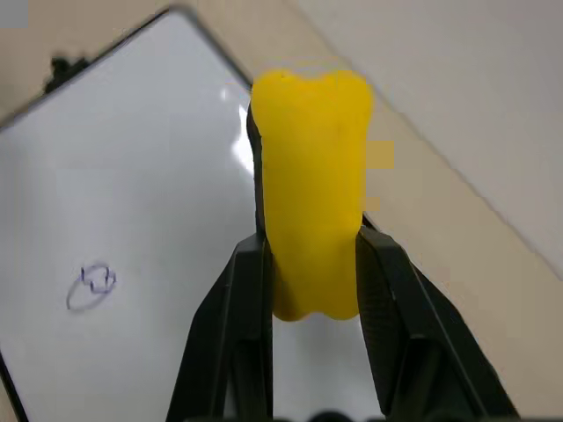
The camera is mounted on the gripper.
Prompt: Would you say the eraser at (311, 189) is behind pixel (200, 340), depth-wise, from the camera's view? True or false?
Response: true

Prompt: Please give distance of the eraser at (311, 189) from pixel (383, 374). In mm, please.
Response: I'd say 46 mm.

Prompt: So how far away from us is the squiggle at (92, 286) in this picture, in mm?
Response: 185 mm or so.

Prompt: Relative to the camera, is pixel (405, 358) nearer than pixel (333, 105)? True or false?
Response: true

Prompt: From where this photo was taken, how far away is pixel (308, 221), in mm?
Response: Approximately 91 mm.

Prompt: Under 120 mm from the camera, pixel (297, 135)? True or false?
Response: true

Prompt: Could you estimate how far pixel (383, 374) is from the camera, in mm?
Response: Roughly 71 mm.

